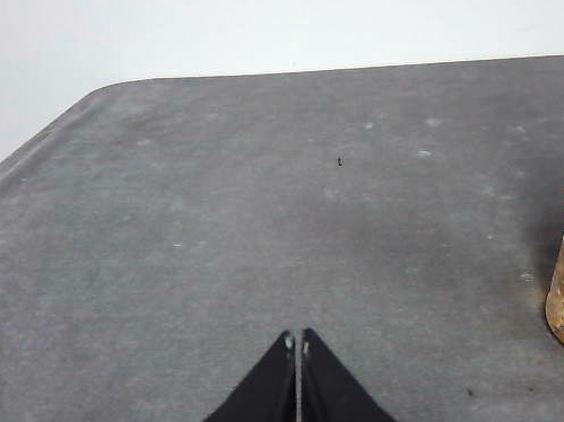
The point at (x=269, y=42) appears at a camera distance of 66.8 centimetres.
The point at (x=428, y=340) is at a depth of 27.1 centimetres.
In this image, the depth of the point at (x=561, y=208) is roughly 36.0 centimetres.
Measured from the camera, the point at (x=458, y=174) is 41.6 centimetres away.
Between the point at (x=381, y=149) and the point at (x=142, y=321), the one closer to the camera is the point at (x=142, y=321).
Measured from the camera, the point at (x=132, y=357) is 28.6 centimetres away.
The estimated distance from the point at (x=381, y=149) to the point at (x=132, y=357) is 28.8 centimetres.
